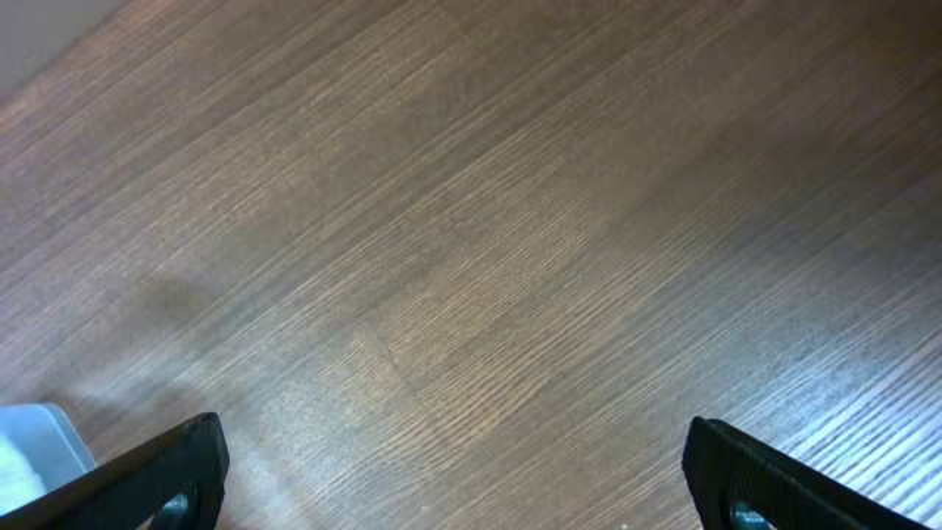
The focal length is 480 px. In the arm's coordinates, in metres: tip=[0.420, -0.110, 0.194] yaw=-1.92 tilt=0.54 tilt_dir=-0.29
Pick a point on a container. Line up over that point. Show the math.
Container: at (27, 440)
Spot straight below the gripper: (480, 356)
Offset right in the picture ≈ -0.271 m
Offset up in the picture ≈ -0.051 m
Picture right, in the arm's axes = (cos(yaw), sin(yaw)) = (cos(-1.92), sin(-1.92)) = (-0.342, -0.940)
Picture up, in the arm's axes = (-sin(yaw), cos(yaw)) = (0.940, -0.342)
Move = offset right · picture right + offset up · picture up = -0.271 · (-0.342, -0.940) + (-0.051) · (0.940, -0.342) = (0.045, 0.272) m
Target = tip + move = (0.420, -0.110) + (0.045, 0.272) = (0.465, 0.162) m
Distance to move = √(0.045² + 0.272²) = 0.276 m
Lined up before the move (within 0.02 m)? 0.276 ≥ 0.02, so no
